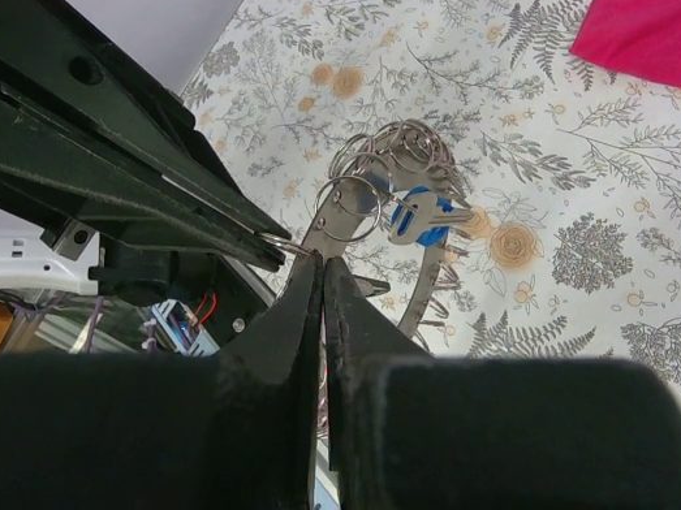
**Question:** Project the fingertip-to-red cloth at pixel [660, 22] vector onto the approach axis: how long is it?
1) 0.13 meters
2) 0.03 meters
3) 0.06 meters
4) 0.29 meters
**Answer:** 4)

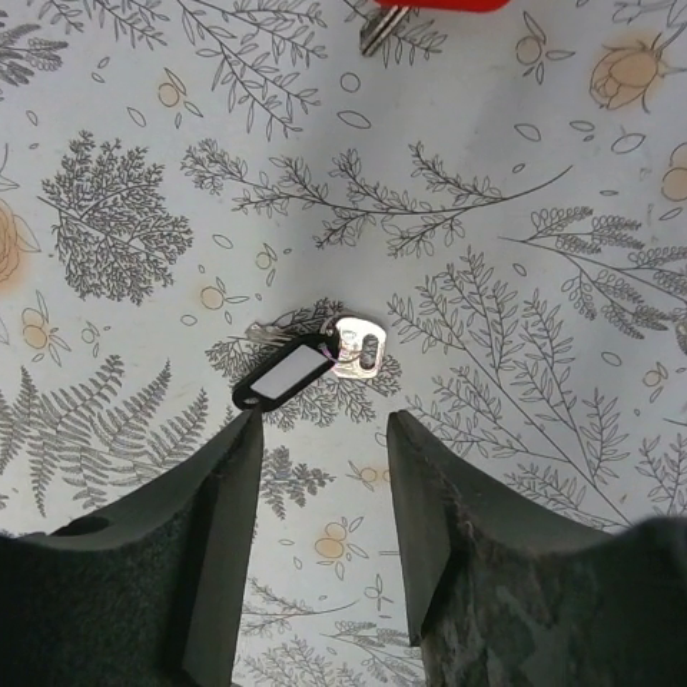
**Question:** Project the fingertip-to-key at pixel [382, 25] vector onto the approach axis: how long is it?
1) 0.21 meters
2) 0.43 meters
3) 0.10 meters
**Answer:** 3)

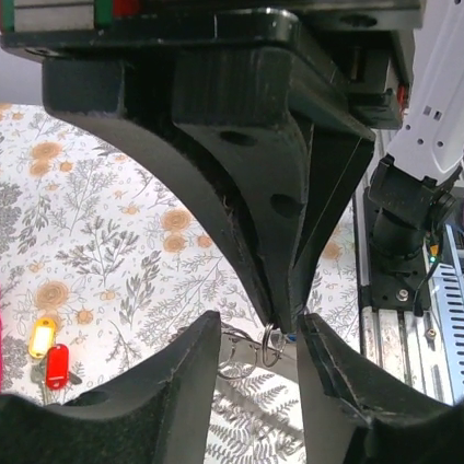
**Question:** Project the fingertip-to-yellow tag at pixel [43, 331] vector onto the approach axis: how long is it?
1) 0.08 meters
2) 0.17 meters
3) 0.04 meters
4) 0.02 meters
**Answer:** 2)

